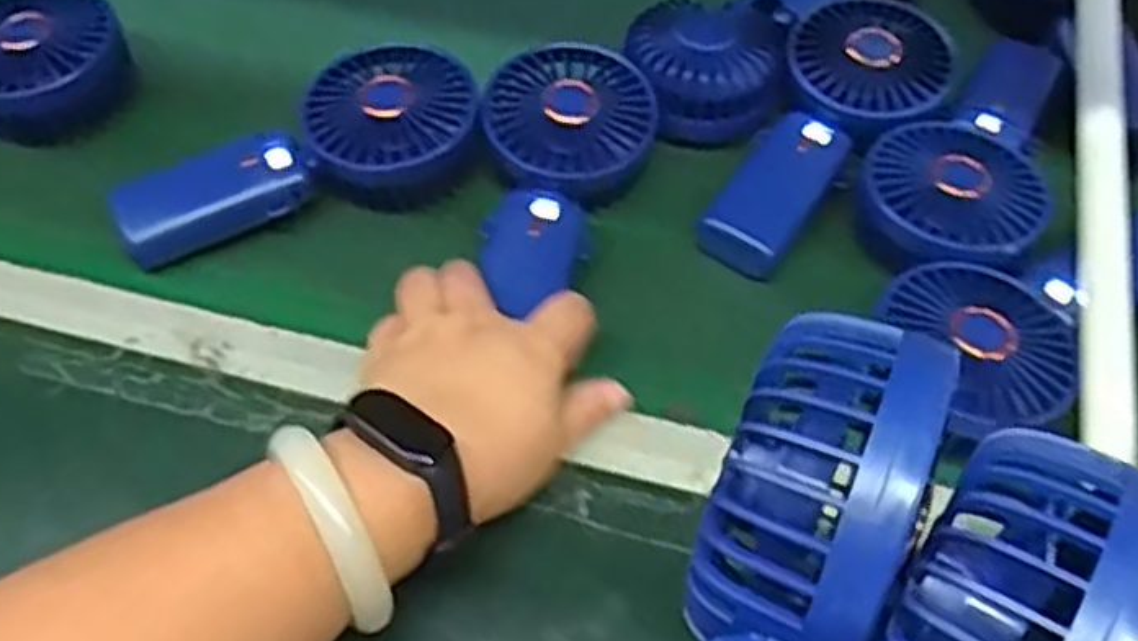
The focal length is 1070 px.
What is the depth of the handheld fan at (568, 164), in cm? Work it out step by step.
Endpoints: (533, 48), (531, 312)
True size ≈ 13.0 cm
Size in pixels = sqrt((533 - 531)^2 + (312 - 48)^2) = 264 px
Distance = focal length * true size / size in pixels = 1070 * 13.0 / 264 = 52.7 cm
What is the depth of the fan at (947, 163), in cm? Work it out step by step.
Endpoints: (998, 39), (998, 267)
True size ≈ 11.9 cm
Size in pixels = 267 - 39 = 228 px
Distance = focal length * true size / size in pixels = 1070 * 11.9 / 228 = 55.8 cm
